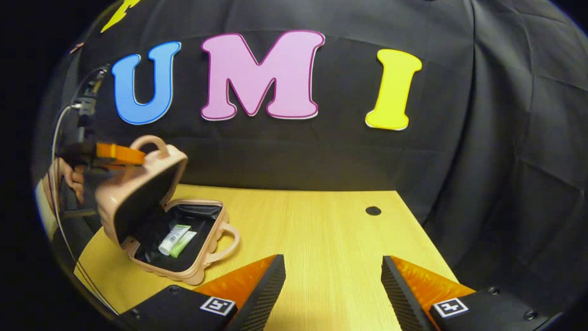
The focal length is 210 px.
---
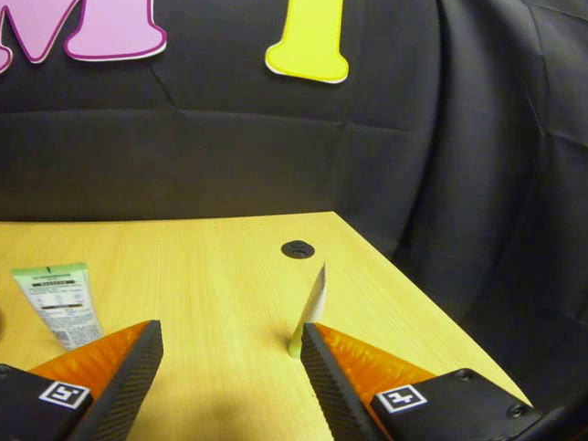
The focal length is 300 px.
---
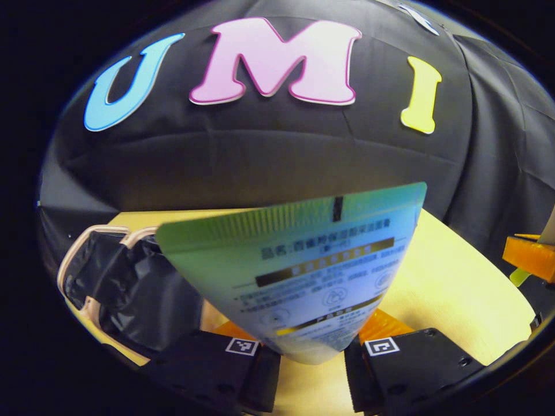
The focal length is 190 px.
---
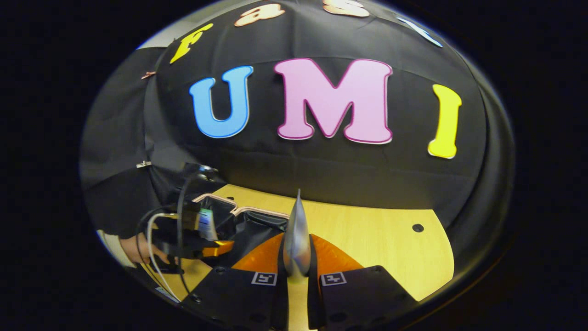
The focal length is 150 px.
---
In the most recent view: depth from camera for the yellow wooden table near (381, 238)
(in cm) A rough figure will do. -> 38 centimeters
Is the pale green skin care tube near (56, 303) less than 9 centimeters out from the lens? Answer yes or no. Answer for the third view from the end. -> no
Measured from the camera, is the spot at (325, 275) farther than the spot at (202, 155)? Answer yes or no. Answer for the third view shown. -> no
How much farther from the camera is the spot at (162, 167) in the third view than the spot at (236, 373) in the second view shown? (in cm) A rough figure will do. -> 15 centimeters
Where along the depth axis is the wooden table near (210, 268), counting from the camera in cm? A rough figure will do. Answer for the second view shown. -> 41 centimeters
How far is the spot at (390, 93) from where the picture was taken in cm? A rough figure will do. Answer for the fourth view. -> 31 centimeters
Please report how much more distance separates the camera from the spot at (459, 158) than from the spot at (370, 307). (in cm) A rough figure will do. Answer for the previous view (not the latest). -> 35 centimeters
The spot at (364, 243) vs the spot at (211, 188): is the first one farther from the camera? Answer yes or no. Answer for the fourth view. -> no
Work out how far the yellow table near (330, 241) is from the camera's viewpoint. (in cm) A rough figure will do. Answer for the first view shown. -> 52 centimeters
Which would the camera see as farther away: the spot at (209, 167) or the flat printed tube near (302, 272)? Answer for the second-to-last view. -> the spot at (209, 167)
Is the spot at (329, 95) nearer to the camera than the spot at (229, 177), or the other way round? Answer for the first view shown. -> the spot at (329, 95)
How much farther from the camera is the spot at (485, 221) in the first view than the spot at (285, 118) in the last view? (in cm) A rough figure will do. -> 7 centimeters
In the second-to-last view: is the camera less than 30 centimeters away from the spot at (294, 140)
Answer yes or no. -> no
